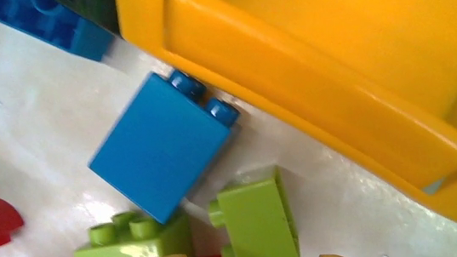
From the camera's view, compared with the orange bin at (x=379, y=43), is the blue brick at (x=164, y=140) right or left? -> left
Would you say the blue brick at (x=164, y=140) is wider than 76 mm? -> No
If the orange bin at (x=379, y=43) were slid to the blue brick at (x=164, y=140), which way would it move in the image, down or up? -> down
